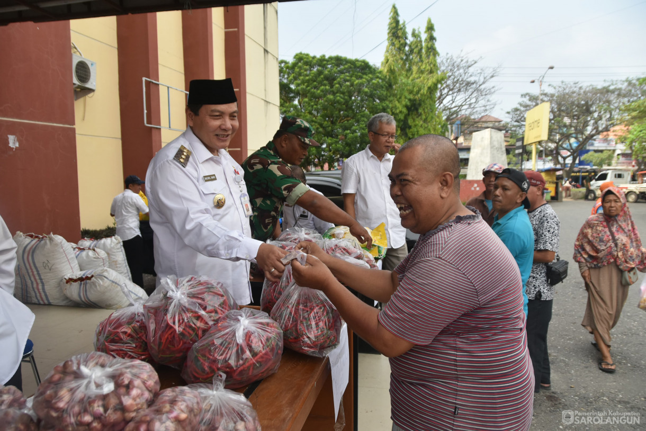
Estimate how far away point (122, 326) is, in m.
1.458
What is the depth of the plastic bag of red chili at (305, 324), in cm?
166.6
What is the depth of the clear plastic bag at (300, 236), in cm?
257.8
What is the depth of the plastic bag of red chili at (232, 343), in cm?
135.4
